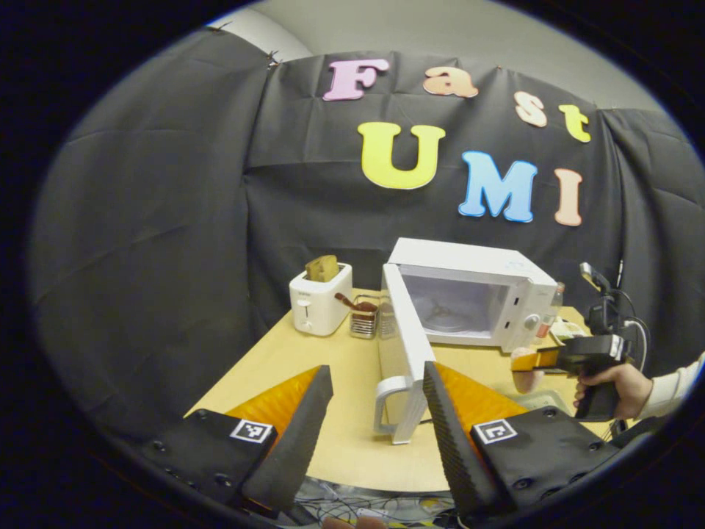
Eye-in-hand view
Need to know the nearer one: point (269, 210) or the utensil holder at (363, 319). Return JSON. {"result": "utensil holder at (363, 319)"}
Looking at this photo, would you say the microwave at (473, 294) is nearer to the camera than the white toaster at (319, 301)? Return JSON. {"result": false}
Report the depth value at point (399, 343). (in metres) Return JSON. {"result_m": 0.318}
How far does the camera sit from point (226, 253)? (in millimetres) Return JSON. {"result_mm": 920}
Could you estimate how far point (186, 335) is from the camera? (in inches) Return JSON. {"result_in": 28.9}
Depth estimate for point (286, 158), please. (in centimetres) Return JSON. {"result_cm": 92.3}
